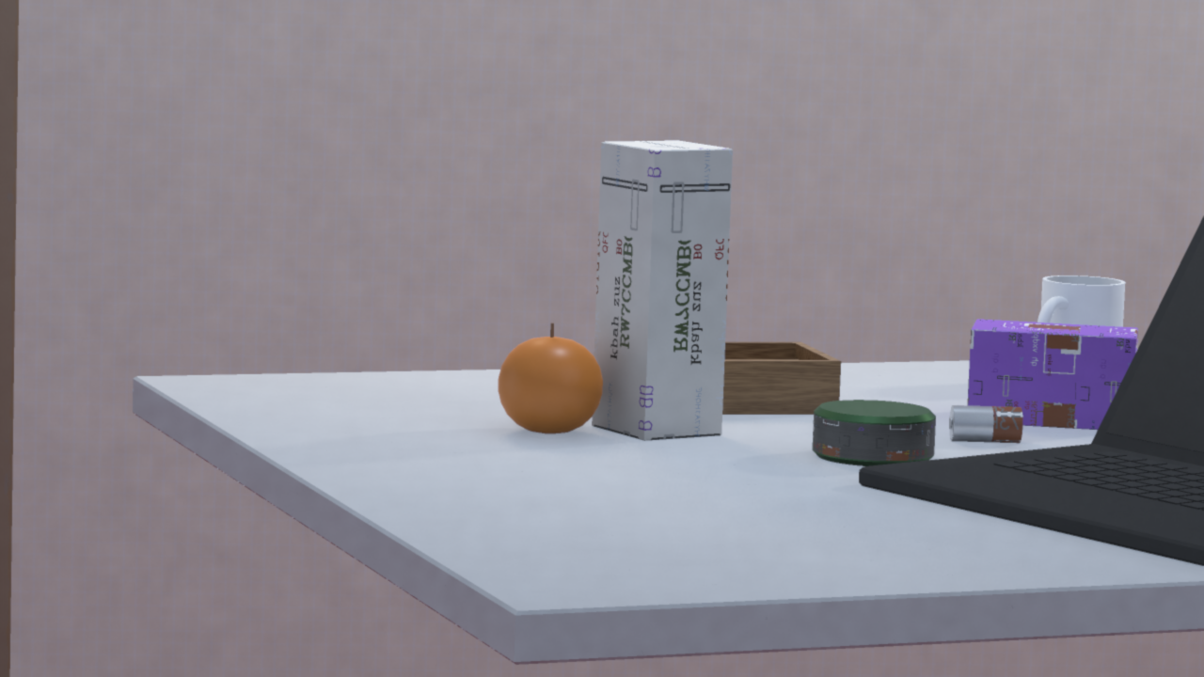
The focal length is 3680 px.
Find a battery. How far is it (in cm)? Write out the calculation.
Position in the image: (986, 424)
Endpoints: (949, 423), (1021, 425)
Size in the image = sqrt((1021 - 949)^2 + (425 - 423)^2) = 72 px
Real size ≈ 5.2 cm
Depth = focal length * real size / size in the image = 3680 * 5.2 / 72 = 265.8 cm
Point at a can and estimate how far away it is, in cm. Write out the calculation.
Position in the image: (873, 432)
Endpoints: (813, 432), (934, 432)
Size in the image = 934 - 813 = 121 px
Real size ≈ 8.4 cm
Depth = focal length * real size / size in the image = 3680 * 8.4 / 121 = 255.5 cm
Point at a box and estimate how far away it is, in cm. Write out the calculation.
Position in the image: (662, 288)
Endpoints: (656, 440), (667, 141)
Size in the image = sqrt((667 - 656)^2 + (440 - 141)^2) = 299 px
Real size ≈ 21.2 cm
Depth = focal length * real size / size in the image = 3680 * 21.2 / 299 = 260.9 cm
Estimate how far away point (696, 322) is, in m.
2.617
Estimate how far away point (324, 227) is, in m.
5.108
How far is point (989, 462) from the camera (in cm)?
249.2
